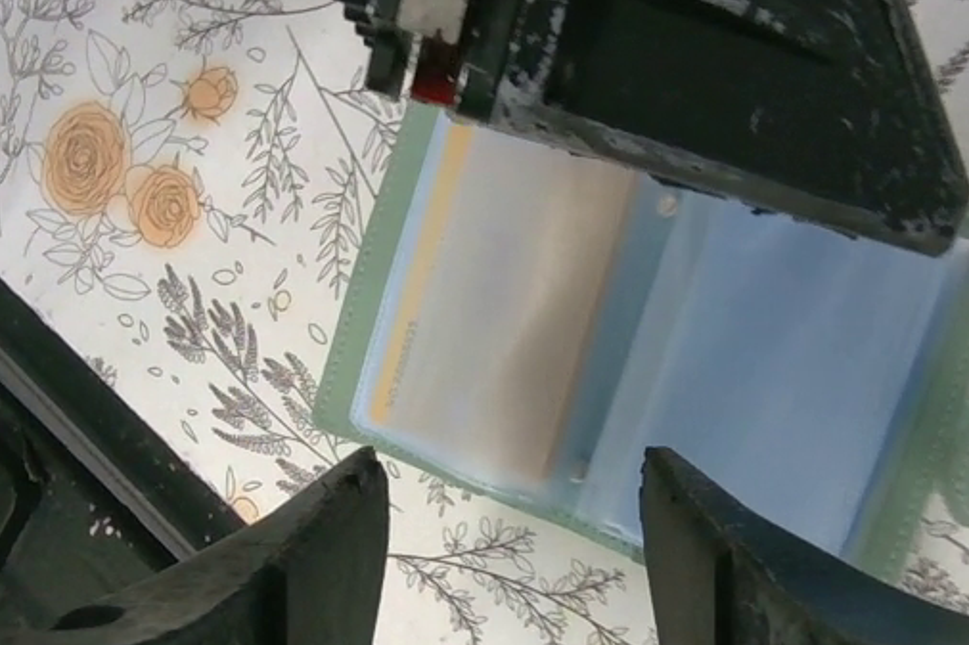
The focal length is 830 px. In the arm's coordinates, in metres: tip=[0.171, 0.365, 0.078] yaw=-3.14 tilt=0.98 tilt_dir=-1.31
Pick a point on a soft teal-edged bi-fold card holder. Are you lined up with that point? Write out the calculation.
Soft teal-edged bi-fold card holder: at (590, 316)
Where the gripper would land if lowered vertically: (614, 450)
Gap right in the picture ~ -0.006 m
Gap up in the picture ~ 0.035 m
Picture right, in the arm's axes = (cos(yaw), sin(yaw)) = (cos(-3.14), sin(-3.14)) = (-1.000, -0.002)
Picture up, in the arm's axes = (-sin(yaw), cos(yaw)) = (0.002, -1.000)
Move = gap right * picture right + gap up * picture up = -0.006 * (-1.000, -0.002) + 0.035 * (0.002, -1.000) = (0.006, -0.035) m
Goal = tip + move = (0.171, 0.365) + (0.006, -0.035) = (0.177, 0.330) m
Distance to move = sqrt(0.006**2 + (-0.035)**2) = 0.036 m
Lined up (within 0.02 m)? 0.036 >= 0.02, so no
